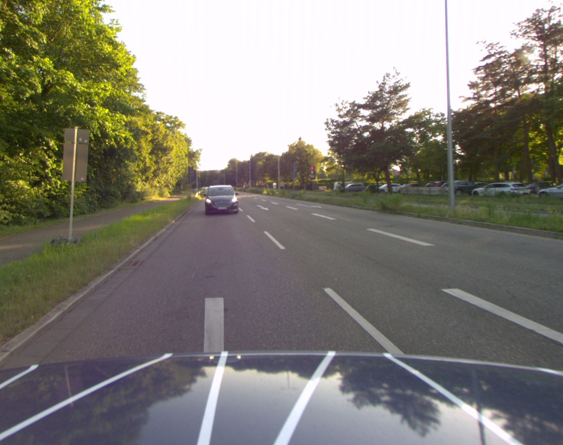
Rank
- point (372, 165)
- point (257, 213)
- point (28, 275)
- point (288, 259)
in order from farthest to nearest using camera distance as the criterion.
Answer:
point (372, 165)
point (257, 213)
point (288, 259)
point (28, 275)

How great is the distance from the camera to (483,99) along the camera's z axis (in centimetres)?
5146

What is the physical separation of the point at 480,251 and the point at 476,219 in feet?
14.8

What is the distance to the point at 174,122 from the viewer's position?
2373 inches

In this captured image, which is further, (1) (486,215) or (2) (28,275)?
(1) (486,215)

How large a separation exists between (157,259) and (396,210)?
38.9 ft

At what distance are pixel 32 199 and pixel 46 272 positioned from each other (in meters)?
7.94

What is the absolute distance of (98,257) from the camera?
6.27 metres

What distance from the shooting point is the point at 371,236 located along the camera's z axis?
10.4 metres

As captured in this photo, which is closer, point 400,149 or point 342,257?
point 342,257

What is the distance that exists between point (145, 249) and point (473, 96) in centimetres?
5417

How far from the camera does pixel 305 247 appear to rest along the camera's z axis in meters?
8.84

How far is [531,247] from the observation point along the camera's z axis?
868cm

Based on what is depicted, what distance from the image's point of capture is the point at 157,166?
109 ft

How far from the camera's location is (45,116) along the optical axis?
11.0 m

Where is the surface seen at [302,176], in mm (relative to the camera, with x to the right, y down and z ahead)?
(4287, -11528, 79191)

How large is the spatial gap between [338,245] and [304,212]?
9.86 m

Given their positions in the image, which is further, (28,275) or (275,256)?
(275,256)

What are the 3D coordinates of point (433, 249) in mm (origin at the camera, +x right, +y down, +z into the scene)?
(3509, 593, 8495)

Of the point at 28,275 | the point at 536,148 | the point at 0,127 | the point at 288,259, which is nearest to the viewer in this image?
the point at 28,275

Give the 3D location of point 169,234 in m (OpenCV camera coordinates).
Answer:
(-4.14, 0.45, 11.09)

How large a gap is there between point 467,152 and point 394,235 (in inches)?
2068

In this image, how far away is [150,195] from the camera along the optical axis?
32.6 m
